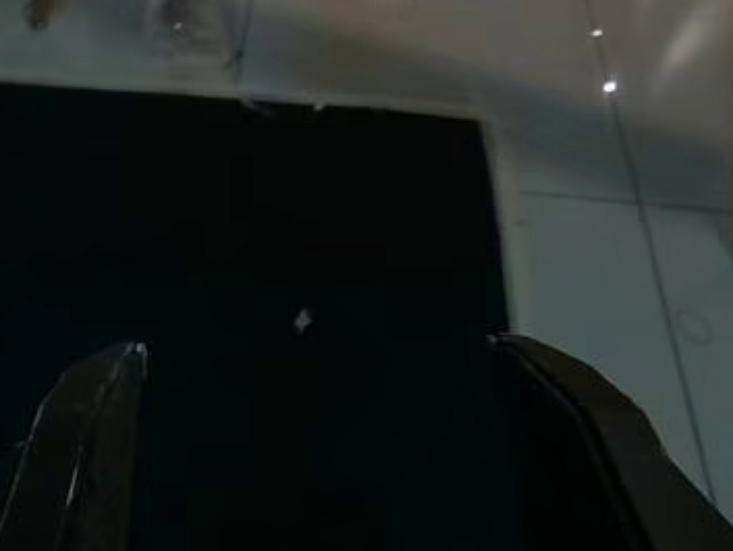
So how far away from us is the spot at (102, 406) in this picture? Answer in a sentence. Measured from the camera, the spot at (102, 406) is 0.086 metres away.
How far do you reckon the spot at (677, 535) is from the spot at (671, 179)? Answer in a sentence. The spot at (671, 179) lies at a distance from the spot at (677, 535) of about 1.127 metres.
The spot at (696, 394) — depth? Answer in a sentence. In this image, the depth of the spot at (696, 394) is roughly 0.952 metres.
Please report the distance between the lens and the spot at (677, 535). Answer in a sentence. From where the picture was taken, the spot at (677, 535) is about 0.075 metres away.
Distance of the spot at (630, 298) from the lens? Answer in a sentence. The photo places the spot at (630, 298) at a depth of 1.012 metres.
